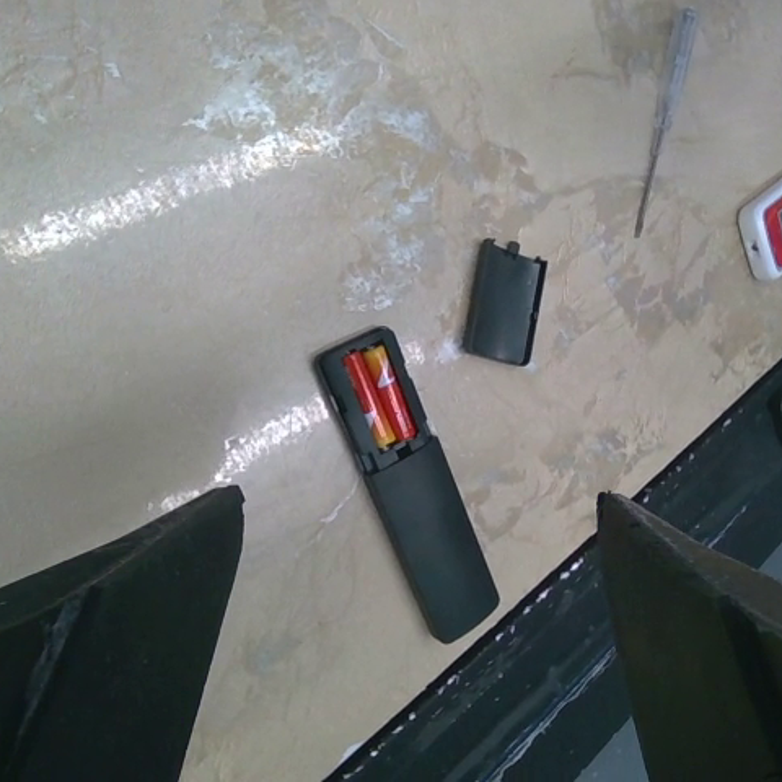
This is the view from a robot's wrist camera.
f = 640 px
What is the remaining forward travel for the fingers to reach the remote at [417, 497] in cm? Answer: ~7.6 cm
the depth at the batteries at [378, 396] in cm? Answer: ~27.3 cm
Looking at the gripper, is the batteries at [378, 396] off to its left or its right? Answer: Left
